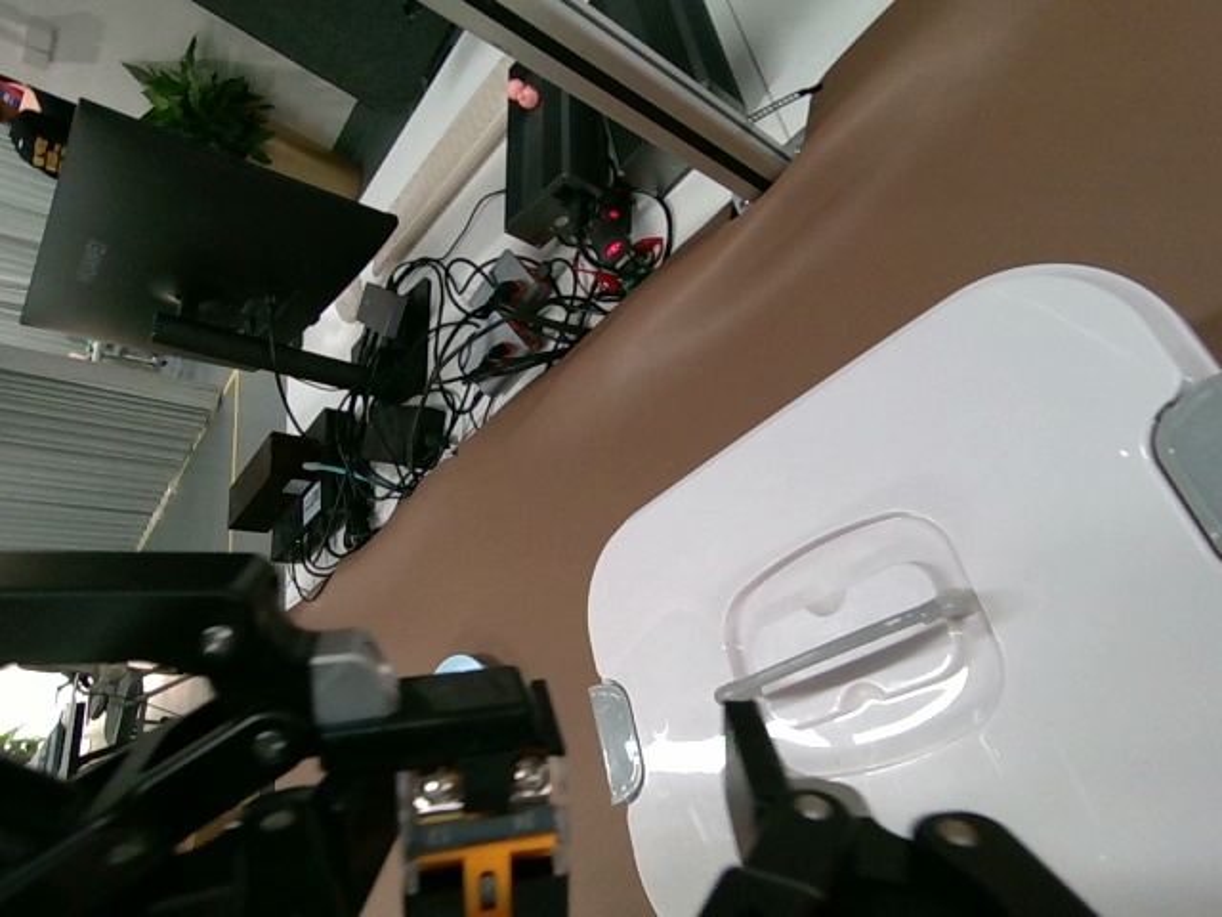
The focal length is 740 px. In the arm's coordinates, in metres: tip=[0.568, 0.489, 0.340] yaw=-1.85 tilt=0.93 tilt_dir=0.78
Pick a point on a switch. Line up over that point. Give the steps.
Switch: pixel (478, 849)
Going straight down, the gripper lands at: (567, 730)
Error right in the image ≈ 0.008 m (measured in the arm's xy plane; from this camera angle, the point appears left of the landing spot)
Error up in the image ≈ -0.020 m
Image right, in the arm's axes = (cos(yaw), sin(yaw)) = (cos(-1.85), sin(-1.85)) = (-0.276, -0.961)
Image up, in the arm's axes = (-sin(yaw), cos(yaw)) = (0.961, -0.276)
Move = error right · image right + error up · image up = 0.008 · (-0.276, -0.961) + (-0.020) · (0.961, -0.276) = (-0.021, -0.002) m
New position = tip + move = (0.568, 0.489) + (-0.021, -0.002) = (0.547, 0.487) m
Distance to move = √((-0.021)² + (-0.002)²) = 0.021 m
Already lined up (within 0.02 m)? 0.021 ≥ 0.02, so no
